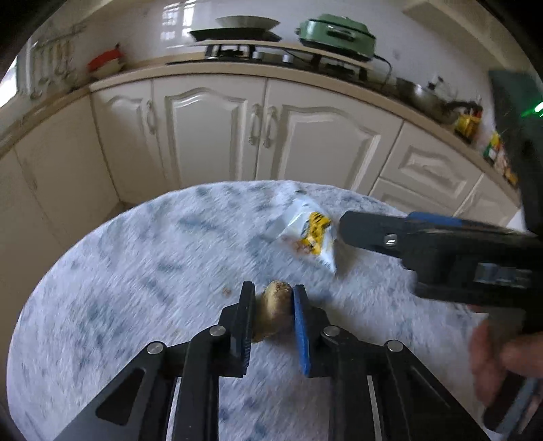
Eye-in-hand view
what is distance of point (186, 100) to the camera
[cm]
Approximately 53.4 centimetres.
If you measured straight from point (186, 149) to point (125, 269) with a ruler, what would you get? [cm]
Looks like 66.6 centimetres.
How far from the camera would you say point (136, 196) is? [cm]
Around 90.7 centimetres.
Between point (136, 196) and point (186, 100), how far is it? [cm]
They're about 59.8 centimetres apart.
